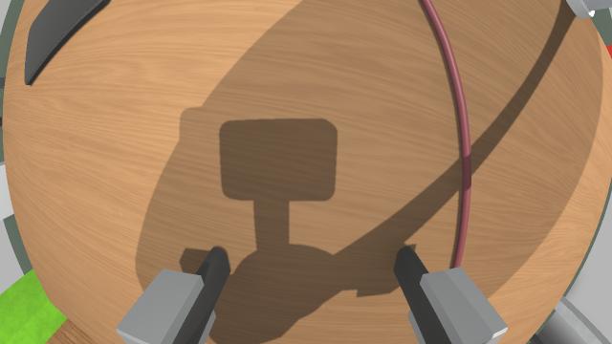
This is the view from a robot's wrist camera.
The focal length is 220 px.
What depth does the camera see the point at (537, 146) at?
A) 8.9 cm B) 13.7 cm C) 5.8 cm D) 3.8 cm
A
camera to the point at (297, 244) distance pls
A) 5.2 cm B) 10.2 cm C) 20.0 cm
B
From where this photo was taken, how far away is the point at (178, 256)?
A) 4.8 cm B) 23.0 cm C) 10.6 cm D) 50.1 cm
C
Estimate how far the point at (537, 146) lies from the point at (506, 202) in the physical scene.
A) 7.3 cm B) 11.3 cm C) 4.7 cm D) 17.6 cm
C
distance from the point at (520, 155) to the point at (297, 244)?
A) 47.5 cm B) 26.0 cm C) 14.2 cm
C
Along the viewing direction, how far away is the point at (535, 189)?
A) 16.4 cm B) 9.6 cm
B
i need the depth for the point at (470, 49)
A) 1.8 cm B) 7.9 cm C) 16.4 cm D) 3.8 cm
B
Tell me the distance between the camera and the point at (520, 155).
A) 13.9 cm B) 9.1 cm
B
